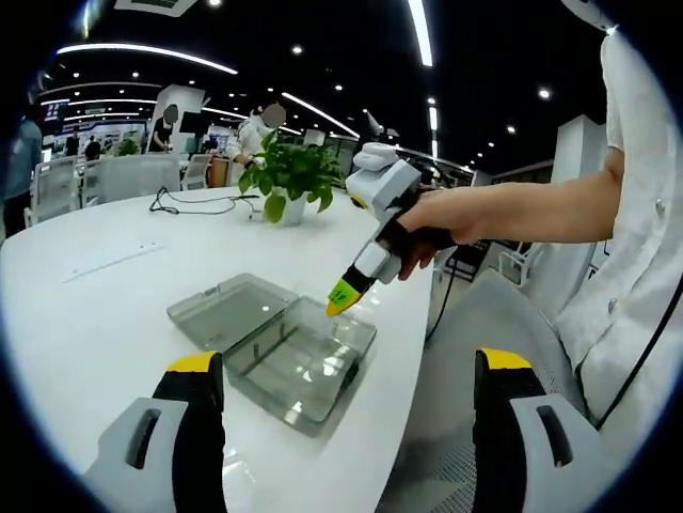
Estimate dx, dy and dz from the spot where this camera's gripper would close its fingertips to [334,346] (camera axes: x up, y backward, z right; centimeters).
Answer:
(-6.7, -17.5, -2.0)

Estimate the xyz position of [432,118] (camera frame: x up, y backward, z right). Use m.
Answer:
(2.912, -3.882, 1.836)

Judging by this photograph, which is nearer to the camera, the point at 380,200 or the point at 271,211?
the point at 380,200

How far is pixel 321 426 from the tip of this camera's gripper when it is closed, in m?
0.131

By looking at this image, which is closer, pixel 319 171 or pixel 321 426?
pixel 321 426

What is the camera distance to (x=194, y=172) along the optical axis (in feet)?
7.250

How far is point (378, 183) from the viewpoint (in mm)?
224

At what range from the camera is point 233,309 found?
0.272 meters

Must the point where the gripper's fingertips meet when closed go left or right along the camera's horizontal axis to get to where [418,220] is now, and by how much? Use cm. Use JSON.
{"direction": "right", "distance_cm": 6.6}

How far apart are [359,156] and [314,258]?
1.185 feet

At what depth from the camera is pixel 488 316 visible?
26.7cm

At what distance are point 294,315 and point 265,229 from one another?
0.434 m

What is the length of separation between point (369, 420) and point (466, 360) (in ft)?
0.491

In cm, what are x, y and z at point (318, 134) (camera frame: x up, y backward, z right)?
(291.4, -483.6, -66.6)

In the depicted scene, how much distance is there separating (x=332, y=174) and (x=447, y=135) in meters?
5.115

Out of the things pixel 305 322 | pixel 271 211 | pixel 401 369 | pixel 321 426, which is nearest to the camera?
pixel 321 426

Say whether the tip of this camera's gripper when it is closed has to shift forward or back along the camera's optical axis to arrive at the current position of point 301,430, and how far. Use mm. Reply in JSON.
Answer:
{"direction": "forward", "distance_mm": 52}

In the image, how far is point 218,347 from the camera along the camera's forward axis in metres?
0.199

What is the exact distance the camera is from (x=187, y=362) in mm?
73

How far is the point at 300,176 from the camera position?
65.2 cm

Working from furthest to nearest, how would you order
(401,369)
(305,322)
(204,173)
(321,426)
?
(204,173)
(305,322)
(401,369)
(321,426)

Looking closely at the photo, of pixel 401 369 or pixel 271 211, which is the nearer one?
pixel 401 369

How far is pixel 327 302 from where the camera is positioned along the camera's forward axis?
390 millimetres

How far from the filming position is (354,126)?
189.00 inches

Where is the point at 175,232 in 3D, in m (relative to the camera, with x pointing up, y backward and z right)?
(0.061, -0.473, -0.456)

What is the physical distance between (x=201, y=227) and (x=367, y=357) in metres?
0.561

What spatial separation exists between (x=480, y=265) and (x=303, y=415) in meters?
3.060
